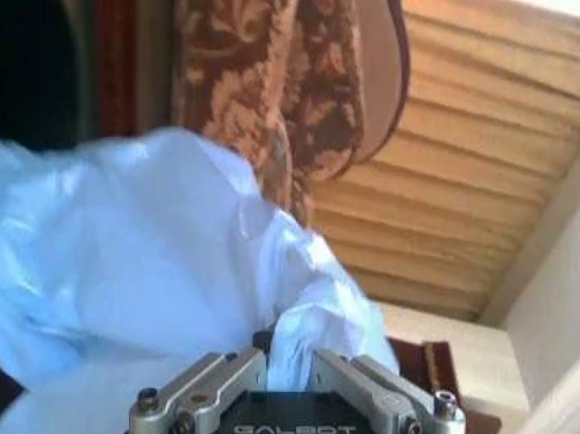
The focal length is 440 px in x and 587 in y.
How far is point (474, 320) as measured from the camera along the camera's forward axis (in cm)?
354.4

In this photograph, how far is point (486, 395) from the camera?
107.52 inches

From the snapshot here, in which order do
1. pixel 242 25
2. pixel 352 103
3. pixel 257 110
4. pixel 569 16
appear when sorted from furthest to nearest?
1. pixel 569 16
2. pixel 352 103
3. pixel 257 110
4. pixel 242 25

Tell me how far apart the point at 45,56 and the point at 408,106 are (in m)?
2.455

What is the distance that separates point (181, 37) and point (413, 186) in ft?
7.770

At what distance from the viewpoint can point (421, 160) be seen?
9.266ft

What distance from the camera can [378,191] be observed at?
2.978 metres

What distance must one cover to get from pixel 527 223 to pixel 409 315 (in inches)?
36.14

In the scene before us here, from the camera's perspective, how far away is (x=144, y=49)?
2.882 ft

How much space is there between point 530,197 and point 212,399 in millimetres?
3188

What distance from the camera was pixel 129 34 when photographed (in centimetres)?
85.9

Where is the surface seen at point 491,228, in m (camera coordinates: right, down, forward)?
(1.341, 0.056, 3.068)

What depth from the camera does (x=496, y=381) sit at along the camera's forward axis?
2811mm

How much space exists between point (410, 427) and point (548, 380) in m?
2.996

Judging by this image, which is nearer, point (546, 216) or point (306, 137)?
point (306, 137)

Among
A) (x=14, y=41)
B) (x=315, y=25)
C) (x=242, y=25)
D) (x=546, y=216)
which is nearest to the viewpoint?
(x=14, y=41)

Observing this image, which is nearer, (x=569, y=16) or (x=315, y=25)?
(x=315, y=25)

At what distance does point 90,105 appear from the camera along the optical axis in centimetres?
98.3

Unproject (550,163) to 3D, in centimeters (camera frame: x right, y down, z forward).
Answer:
(157.5, -24.7, 278.5)

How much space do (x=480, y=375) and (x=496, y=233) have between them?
0.738m

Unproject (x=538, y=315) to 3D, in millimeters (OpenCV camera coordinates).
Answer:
(1520, 452, 2838)

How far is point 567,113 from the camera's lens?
260.6cm

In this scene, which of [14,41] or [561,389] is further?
[561,389]
